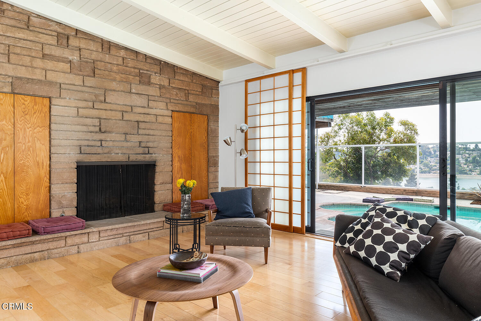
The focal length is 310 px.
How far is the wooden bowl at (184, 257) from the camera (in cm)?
203.5
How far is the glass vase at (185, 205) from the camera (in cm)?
356.6
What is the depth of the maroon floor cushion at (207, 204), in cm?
507.8
